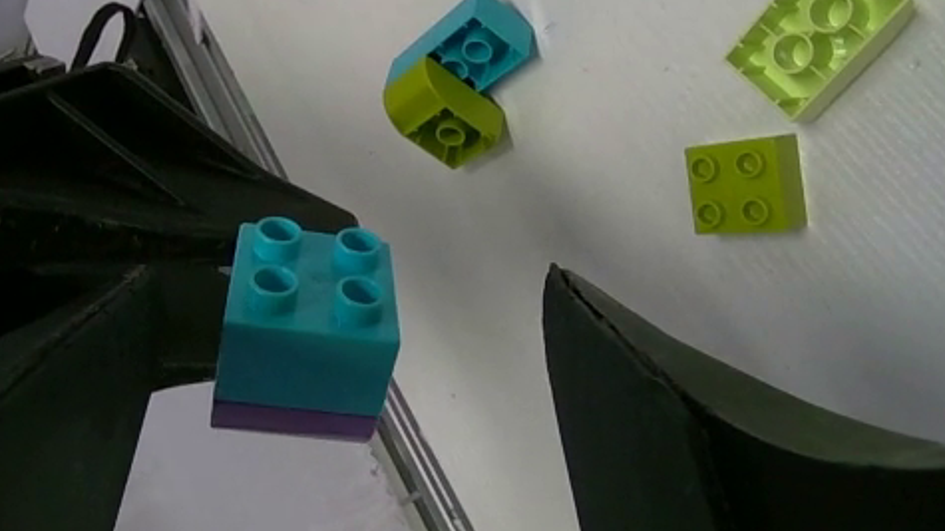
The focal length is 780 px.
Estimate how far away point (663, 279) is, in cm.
30.9
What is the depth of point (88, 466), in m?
0.111
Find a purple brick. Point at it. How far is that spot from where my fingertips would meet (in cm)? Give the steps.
Where the fingertips would meet: pixel (353, 283), depth ≈ 14.9 cm
Purple brick: pixel (229, 414), depth ≈ 14.9 cm
Forward = object depth - fingertip depth = 14.9 - 14.9 = 0.0 cm
Right of the fingertips ≈ -2.4 cm
Down from the fingertips ≈ 2.5 cm
Straight-line distance = √(forward² + right² + down²) = √(0.0² + (-2.4)² + 2.5²) = 3.5 cm
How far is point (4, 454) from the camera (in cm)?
8.7
